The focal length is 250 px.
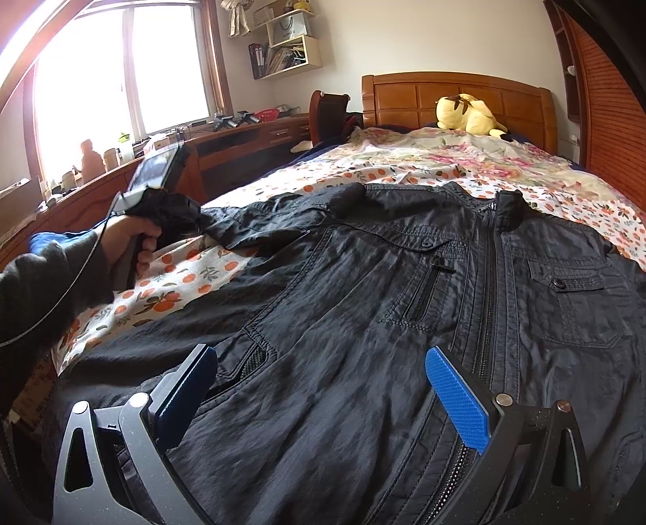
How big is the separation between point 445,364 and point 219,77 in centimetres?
211.6

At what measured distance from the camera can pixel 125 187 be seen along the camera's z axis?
768 millimetres

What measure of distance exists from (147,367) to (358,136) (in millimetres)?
1556

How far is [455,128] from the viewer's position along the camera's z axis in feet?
3.779

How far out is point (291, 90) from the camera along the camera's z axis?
1.770 meters

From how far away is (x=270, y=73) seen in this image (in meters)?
1.542

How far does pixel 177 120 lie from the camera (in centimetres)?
127.8

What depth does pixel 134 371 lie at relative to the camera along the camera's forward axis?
182 millimetres

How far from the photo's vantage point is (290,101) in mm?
1846

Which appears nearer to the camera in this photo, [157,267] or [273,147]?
[157,267]

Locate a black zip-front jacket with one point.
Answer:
(404, 307)

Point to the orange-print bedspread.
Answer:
[174,283]

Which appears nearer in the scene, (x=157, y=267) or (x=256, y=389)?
(x=256, y=389)

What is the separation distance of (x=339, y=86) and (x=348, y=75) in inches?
5.09

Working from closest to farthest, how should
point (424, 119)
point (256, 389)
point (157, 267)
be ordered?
1. point (256, 389)
2. point (157, 267)
3. point (424, 119)

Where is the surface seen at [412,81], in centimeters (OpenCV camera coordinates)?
(63.3, -136.7, 127.1)

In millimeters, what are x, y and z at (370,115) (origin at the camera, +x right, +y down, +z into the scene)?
(354, -1184, 1543)

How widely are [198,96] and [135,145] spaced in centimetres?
69.5

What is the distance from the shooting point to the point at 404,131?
1392 mm
